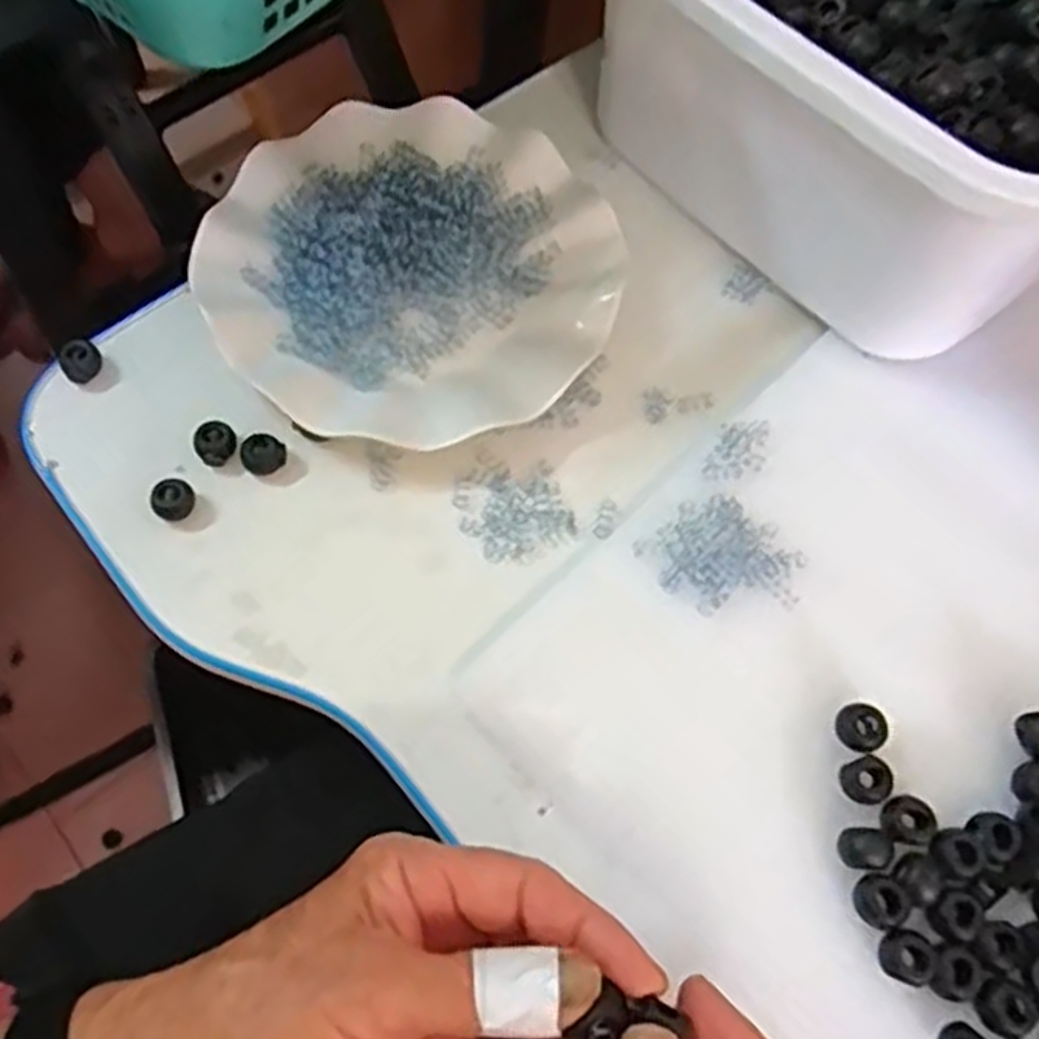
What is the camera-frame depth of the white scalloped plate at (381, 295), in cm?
44.5
